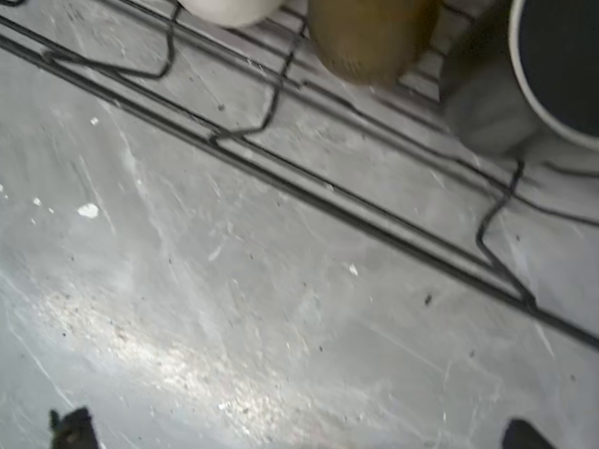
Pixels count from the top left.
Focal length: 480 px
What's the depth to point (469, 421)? Point (469, 421) has a depth from the camera of 309 mm.
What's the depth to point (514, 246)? Point (514, 246) has a depth from the camera of 300 mm.
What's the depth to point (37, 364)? Point (37, 364) has a depth from the camera of 324 mm.
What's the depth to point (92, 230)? Point (92, 230) has a depth from the camera of 316 mm.
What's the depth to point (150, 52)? Point (150, 52) has a depth from the camera of 305 mm.
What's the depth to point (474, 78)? Point (474, 78) has a depth from the camera of 209 mm.
